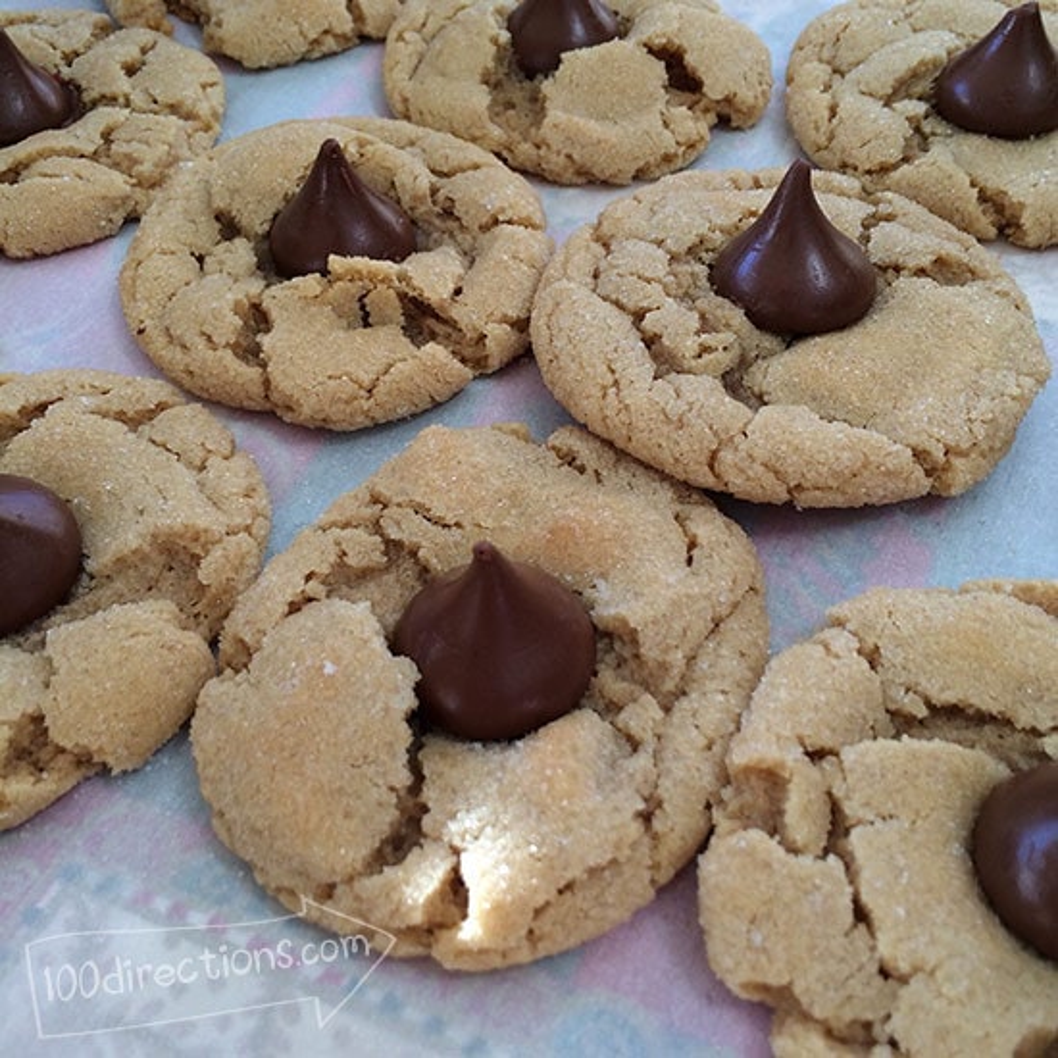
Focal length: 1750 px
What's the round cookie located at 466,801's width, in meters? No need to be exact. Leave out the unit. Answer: 0.06
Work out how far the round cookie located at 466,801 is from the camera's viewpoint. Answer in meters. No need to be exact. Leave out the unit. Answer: 0.18
